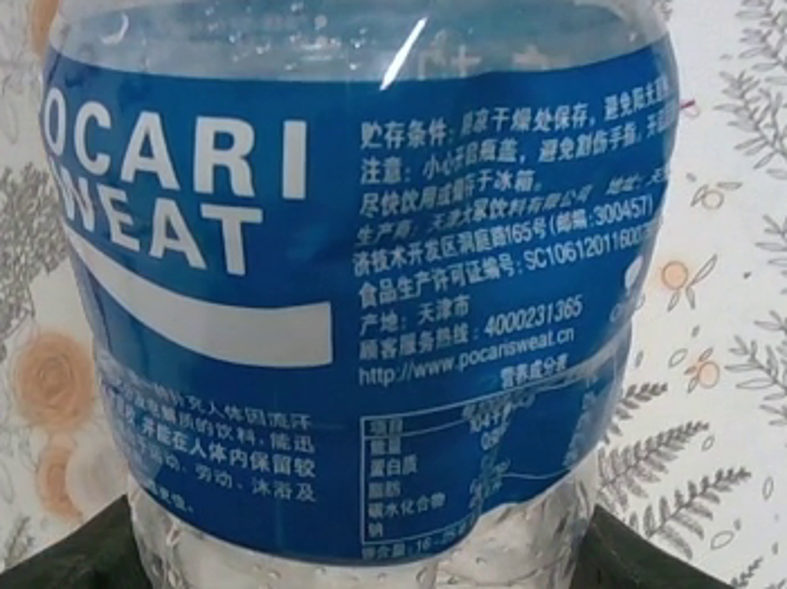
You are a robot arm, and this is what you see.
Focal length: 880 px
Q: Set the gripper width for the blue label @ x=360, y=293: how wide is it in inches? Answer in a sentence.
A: It measures about 2.1 inches.
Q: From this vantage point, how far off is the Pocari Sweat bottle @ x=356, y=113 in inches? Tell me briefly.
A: About 2.5 inches.
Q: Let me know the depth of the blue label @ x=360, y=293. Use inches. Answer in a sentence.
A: The camera is 2.7 inches from the blue label @ x=360, y=293.
